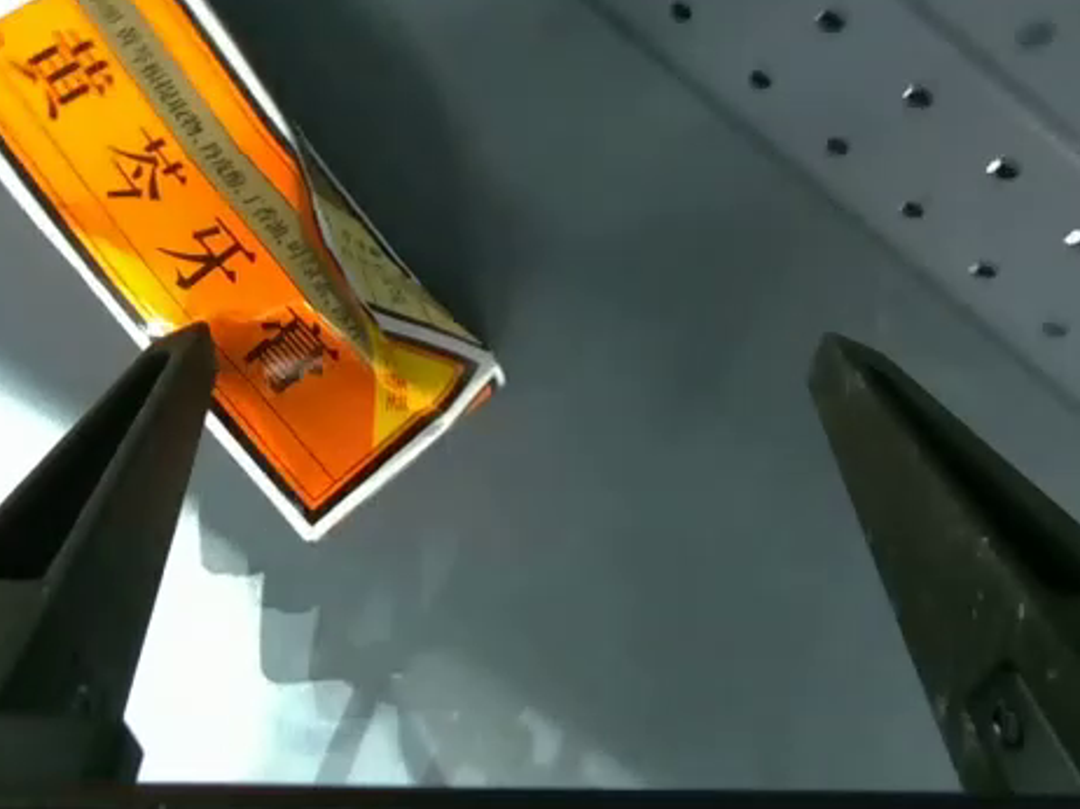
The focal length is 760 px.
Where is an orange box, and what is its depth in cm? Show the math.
Position in the image: (87, 73)
Edges: (71, 260), (269, 100)
Apparent size = sqrt((269 - 71)**2 + (260 - 100)**2) = 255 px
Actual size ~ 4.9 cm
Depth = focal length * actual size / apparent size = 760 * 4.9 / 255 = 14.6 cm
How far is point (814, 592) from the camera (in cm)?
19.1
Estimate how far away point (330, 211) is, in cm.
15.7
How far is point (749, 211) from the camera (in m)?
0.194
